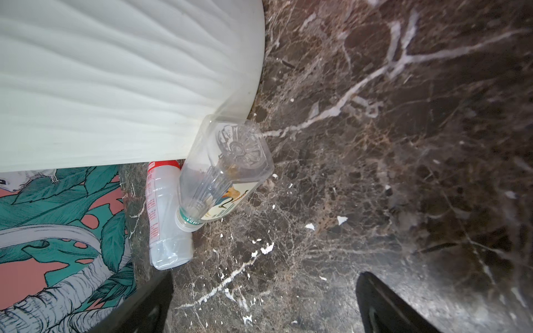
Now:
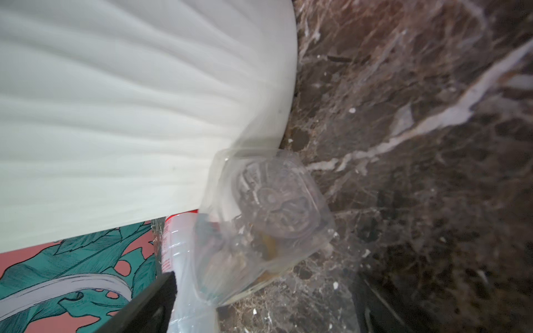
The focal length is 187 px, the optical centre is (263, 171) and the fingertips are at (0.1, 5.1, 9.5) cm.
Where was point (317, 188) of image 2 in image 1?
[267, 147]
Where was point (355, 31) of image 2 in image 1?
[298, 49]
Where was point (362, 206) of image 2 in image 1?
[291, 159]
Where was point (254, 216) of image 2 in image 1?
[227, 156]
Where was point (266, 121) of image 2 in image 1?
[239, 99]
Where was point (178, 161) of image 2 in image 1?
[179, 118]
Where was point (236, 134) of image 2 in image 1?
[218, 105]
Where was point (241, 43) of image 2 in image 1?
[225, 44]
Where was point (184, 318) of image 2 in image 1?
[168, 239]
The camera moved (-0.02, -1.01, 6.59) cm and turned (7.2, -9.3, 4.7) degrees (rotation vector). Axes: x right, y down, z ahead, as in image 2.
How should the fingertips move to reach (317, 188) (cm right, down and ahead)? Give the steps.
Same point in image 1: (267, 147)
Lens distortion: small
With the camera's turn undone = (267, 147) rotated by (-7.2, 9.3, -4.7) degrees = (297, 169)
Shift in x = 297 − 317 = -20 px
Pixels from centre = 297 − 263 = 34 px
Depth = (focal length × move right − pixels from centre × move ahead) ÷ shift = (187 × (-0.02) − 34 × 6.59) ÷ (-20) = (-3.74 − 224.06) ÷ (-20) = -227.8 ÷ (-20) = 11.4 cm
Right of the camera = (x − centre x) × depth ÷ focal length = (317 − 263) × 11.4 ÷ 187 = 3.3 cm
Down from the camera = (y − centre y) × depth ÷ focal length = (188 − 171) × 11.4 ÷ 187 = 1.0 cm
Offset = (right, down, depth) − fingertips = (3.3, 1.0, 11.4) − (0.1, 5.1, 9.5) = (3.2, -4.1, 1.9) cm
Would closing now pinch that exact spot? no
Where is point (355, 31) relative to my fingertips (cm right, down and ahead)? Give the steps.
Same point in image 1: (298, 49)
Lens distortion: small
With the camera's turn undone = (298, 49) rotated by (-7.2, 9.3, -4.7) degrees = (318, 73)
Shift in y = 73 − 31 = 42 px
Pixels from centre = 73 − 171 = -98 px
Depth = (focal length × move down − pixels from centre × move ahead) ÷ shift = (187 × (-1.01) − (-98) × 6.59) ÷ 42 = (-188.87 − (-645.82)) ÷ 42 = 456.95 ÷ 42 = 10.9 cm
Right of the camera ≈ 5.4 cm
Down from the camera ≈ -7.6 cm
Offset = (right, down, depth) − fingertips = (5.4, -7.6, 10.9) − (0.1, 5.1, 9.5) = (5.3, -12.7, 1.4) cm
Would closing now pinch that exact spot? no
